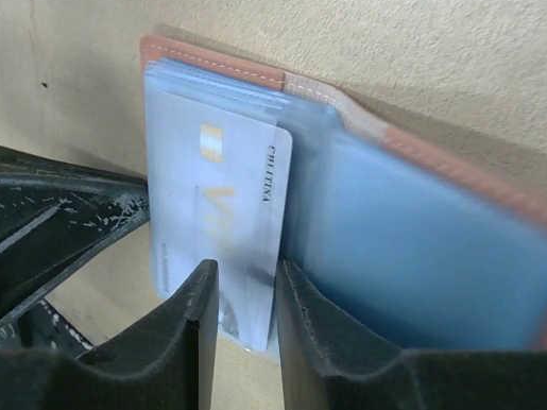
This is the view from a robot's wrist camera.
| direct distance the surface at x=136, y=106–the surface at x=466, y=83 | 124 millimetres |
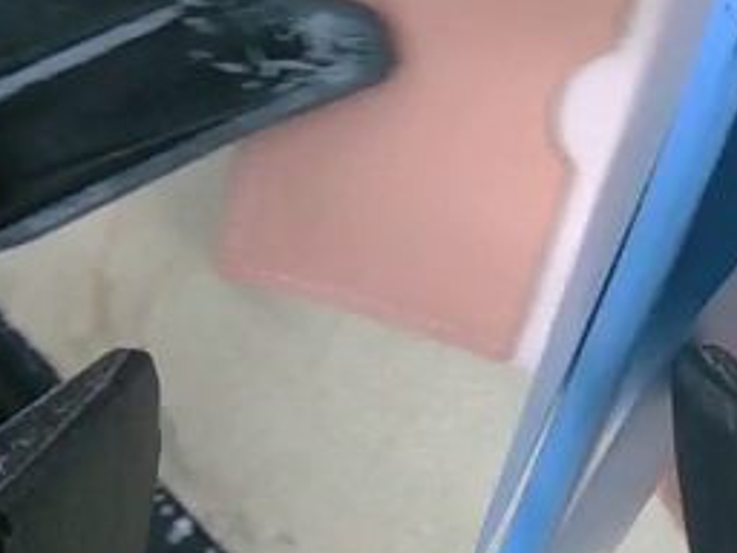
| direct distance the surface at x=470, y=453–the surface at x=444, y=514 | 19 millimetres |
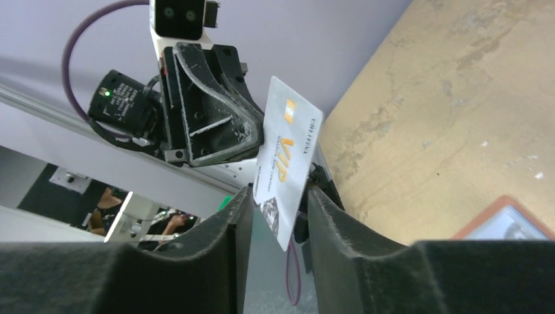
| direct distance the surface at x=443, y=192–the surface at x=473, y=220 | 54 millimetres |
